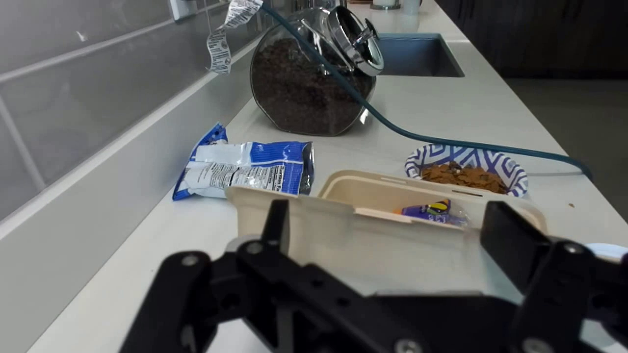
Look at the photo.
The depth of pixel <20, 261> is 0.286 m.
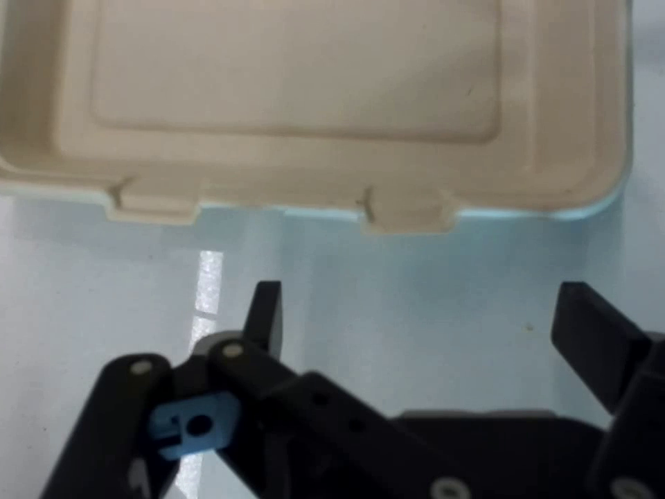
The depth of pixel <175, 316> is 0.198 m.
